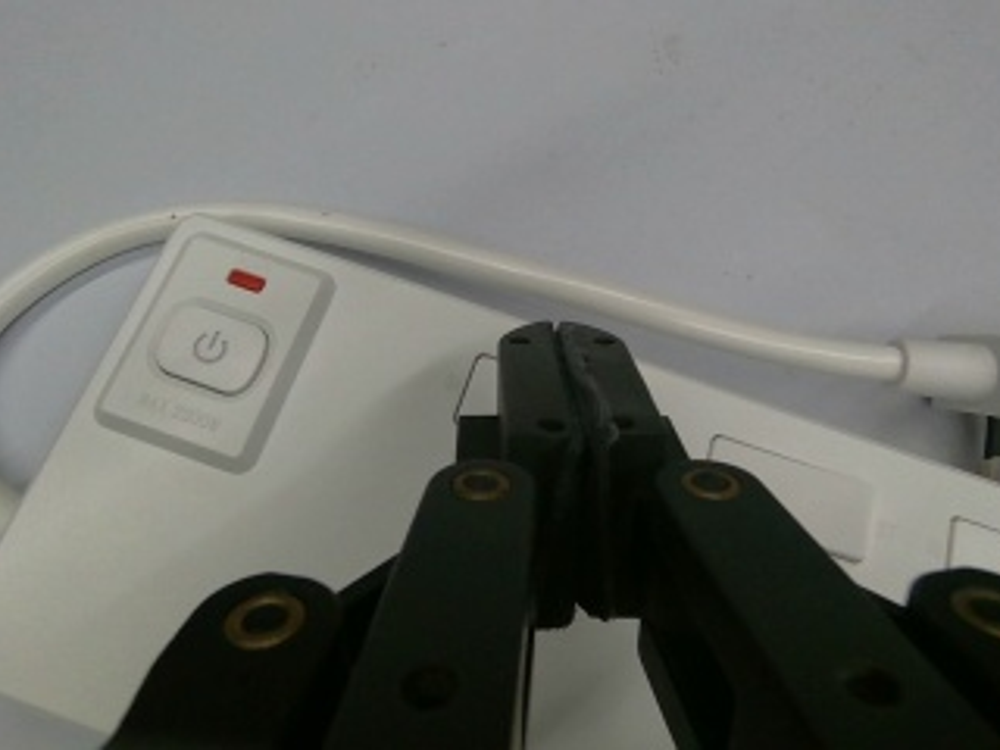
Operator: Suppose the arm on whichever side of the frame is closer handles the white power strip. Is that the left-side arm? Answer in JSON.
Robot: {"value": "yes"}
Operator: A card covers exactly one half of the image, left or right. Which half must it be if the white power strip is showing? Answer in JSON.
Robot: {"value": "right"}
